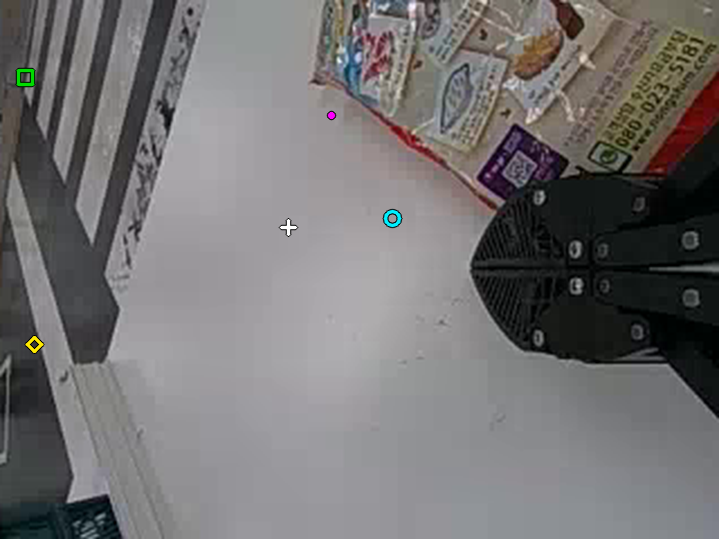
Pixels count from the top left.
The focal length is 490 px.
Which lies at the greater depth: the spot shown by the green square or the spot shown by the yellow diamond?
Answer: spot shown by the green square
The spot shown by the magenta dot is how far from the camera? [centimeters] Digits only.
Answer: 32.0
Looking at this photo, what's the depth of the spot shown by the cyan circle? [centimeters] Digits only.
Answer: 28.1
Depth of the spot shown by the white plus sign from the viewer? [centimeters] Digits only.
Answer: 34.8
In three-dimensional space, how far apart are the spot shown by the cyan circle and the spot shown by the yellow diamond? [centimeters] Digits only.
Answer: 481.8
